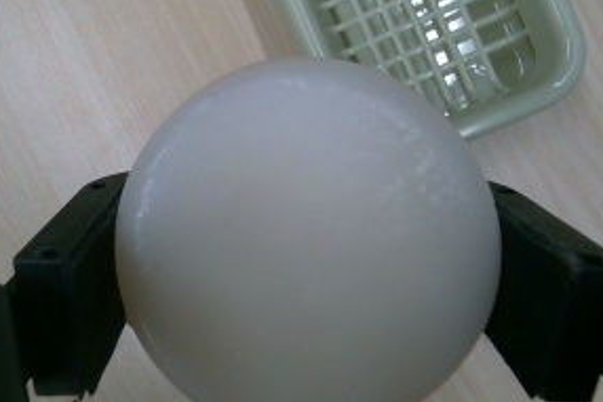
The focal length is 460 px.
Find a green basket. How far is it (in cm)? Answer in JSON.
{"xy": [540, 72], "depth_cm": 15.4}
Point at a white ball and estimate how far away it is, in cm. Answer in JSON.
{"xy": [308, 234], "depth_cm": 7.1}
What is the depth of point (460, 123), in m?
0.154
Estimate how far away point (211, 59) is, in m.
0.191
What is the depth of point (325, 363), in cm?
7.3
